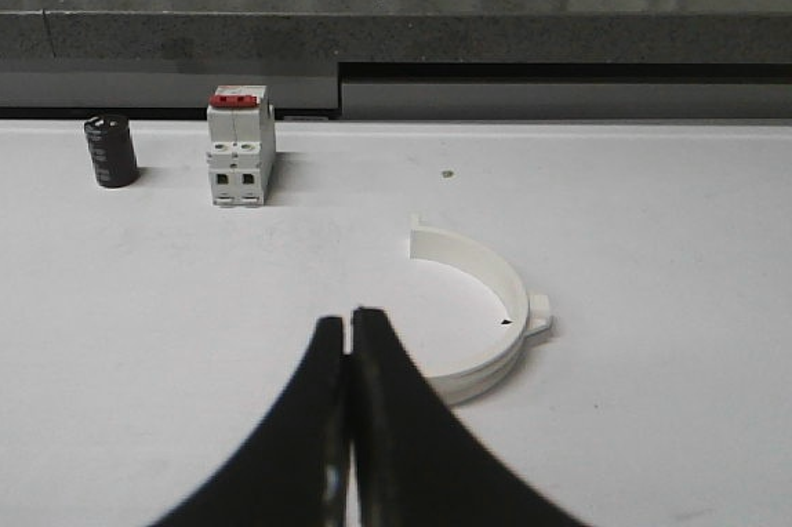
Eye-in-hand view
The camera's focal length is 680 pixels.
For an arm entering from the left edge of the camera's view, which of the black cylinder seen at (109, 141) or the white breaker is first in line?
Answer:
The black cylinder.
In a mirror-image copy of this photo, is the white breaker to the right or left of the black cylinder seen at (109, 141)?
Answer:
Left.
